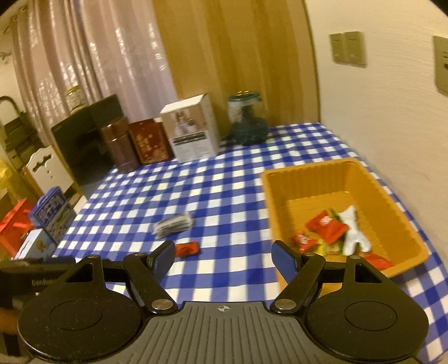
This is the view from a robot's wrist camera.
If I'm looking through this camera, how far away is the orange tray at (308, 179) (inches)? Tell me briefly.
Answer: 15.7 inches from the camera.
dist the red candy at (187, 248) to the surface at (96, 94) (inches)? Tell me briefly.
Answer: Roughly 64.8 inches.
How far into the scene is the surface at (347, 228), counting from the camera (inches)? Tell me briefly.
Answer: Somewhere near 11.4 inches.
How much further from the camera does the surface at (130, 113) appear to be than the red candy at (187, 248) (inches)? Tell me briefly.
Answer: Just about 46.2 inches.
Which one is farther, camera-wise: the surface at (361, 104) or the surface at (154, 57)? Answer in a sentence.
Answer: The surface at (154, 57) sits farther back.
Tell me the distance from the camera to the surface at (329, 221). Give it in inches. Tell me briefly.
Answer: 12.1 inches or so.
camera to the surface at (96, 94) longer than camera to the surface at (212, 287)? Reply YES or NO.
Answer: YES
